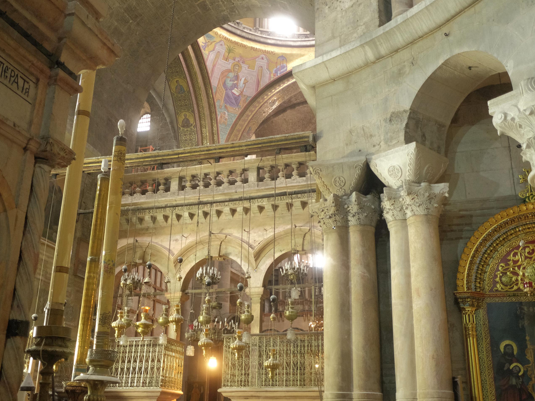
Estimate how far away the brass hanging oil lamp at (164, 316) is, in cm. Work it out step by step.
Edges: (163, 305), (165, 327)
Physical size ≈ 35.1 cm
Apparent size = √((165 - 163)² + (327 - 305)²) = 22 px
Focal length ≈ 580 px
Distance = focal length × physical size / apparent size = 580 × 35.1 / 22 = 925.4 cm
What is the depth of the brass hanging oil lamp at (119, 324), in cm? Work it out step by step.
Edges: (121, 310), (116, 338)
Physical size ≈ 41.1 cm
Apparent size = √((121 - 116)² + (338 - 310)²) = 28 px
Distance = focal length × physical size / apparent size = 580 × 41.1 / 28 = 851.4 cm
